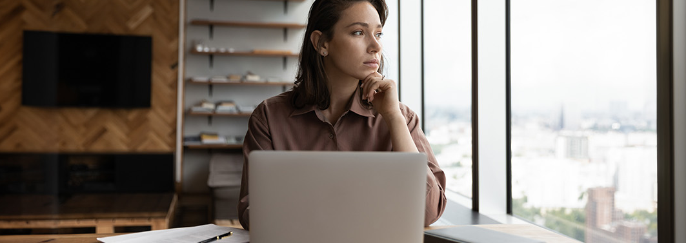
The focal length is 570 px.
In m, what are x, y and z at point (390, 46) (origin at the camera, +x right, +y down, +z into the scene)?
(0.37, -0.59, 4.52)

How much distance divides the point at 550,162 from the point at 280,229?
6.09 feet

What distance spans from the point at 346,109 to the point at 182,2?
3.78 m

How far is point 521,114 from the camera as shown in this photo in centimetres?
276

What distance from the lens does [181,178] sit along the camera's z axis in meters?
5.22

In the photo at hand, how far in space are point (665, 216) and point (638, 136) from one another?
0.33 metres

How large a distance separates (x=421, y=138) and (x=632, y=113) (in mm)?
794

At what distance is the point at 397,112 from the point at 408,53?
2747 mm

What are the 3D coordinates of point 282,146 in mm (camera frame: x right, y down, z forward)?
(-172, 72, 1646)

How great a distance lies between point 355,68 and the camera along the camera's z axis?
1.61m

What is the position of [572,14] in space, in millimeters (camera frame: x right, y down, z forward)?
(960, -449, 2374)

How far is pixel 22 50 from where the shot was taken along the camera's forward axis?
4596 mm

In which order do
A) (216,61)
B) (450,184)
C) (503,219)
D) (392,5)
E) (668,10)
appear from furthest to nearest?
(216,61)
(392,5)
(450,184)
(503,219)
(668,10)

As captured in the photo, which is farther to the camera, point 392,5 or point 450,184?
point 392,5

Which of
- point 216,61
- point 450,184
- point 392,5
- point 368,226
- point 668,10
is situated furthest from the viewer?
point 216,61

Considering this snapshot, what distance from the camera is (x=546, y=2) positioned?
2.59 meters

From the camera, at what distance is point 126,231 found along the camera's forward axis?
413cm

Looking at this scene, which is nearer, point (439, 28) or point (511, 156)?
point (511, 156)

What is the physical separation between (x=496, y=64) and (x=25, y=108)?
371cm

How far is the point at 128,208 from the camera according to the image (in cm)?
426

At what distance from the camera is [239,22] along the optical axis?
17.4ft

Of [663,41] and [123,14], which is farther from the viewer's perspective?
[123,14]

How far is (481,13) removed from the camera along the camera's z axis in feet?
9.45
